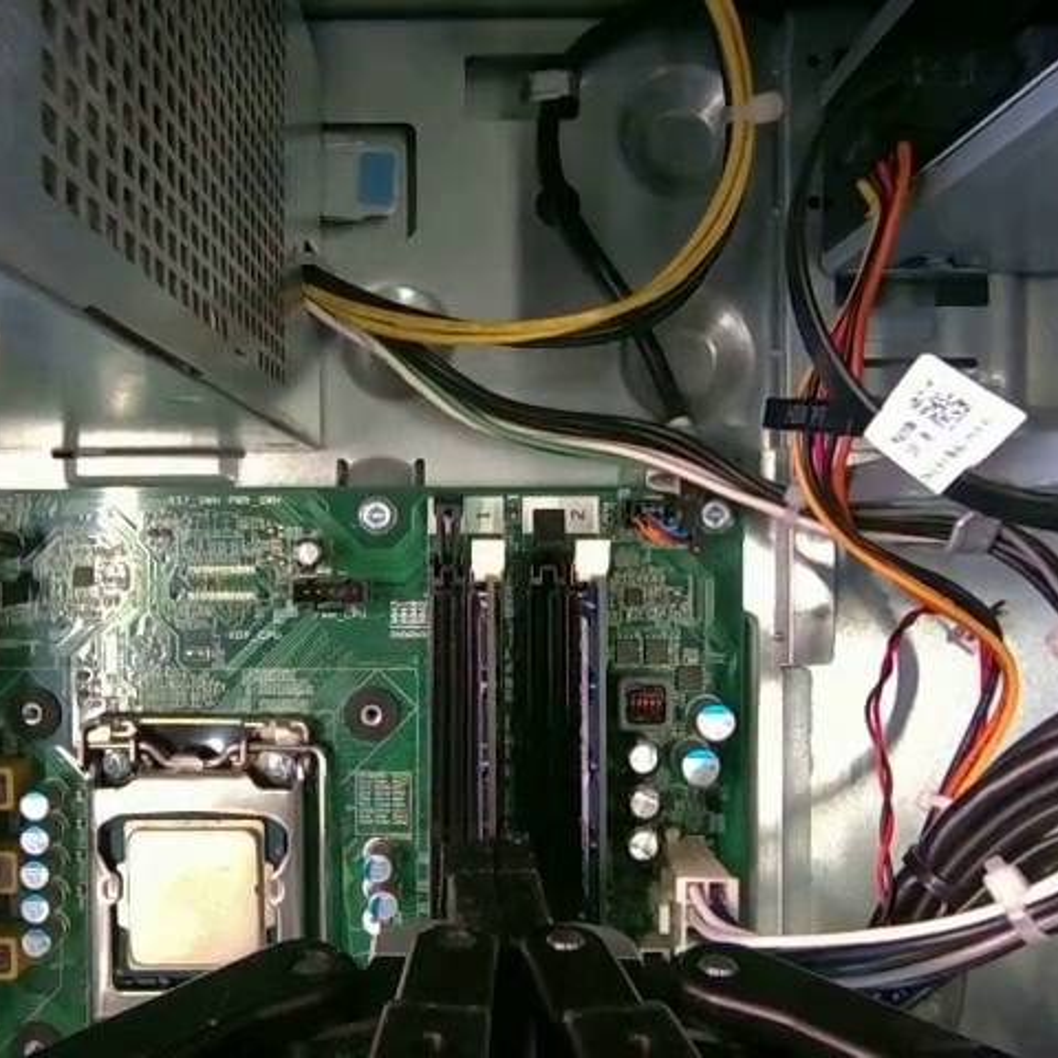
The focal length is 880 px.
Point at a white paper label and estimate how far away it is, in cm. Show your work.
Pixel: (937, 428)
Edges: (896, 390), (986, 457)
Span in the image = sqrt((986 - 896)**2 + (457 - 390)**2) = 112 px
Actual span ~ 1.3 cm
Depth = focal length * actual span / span in the image = 880 * 1.3 / 112 = 10.2 cm
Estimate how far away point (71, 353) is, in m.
0.091
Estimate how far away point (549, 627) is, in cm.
17.8
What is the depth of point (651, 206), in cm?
19.6
